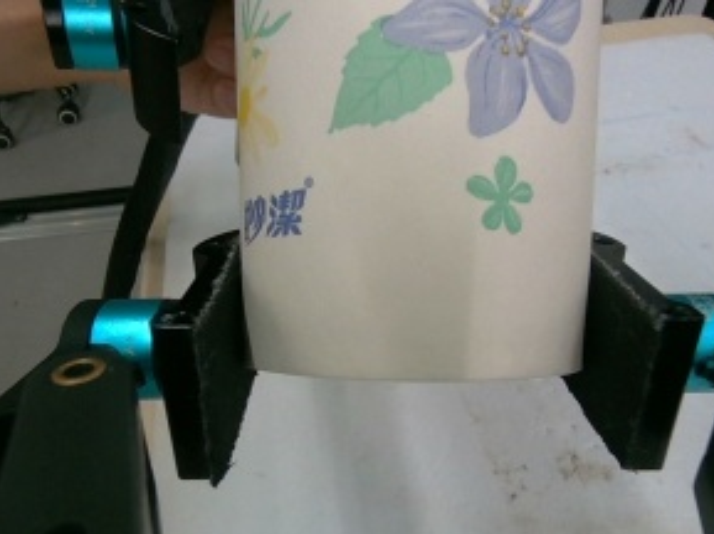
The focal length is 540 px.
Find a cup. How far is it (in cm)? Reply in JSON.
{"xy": [416, 102], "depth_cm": 7.2}
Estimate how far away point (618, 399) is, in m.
0.08
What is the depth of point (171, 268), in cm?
31.8
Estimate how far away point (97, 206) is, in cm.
136.2
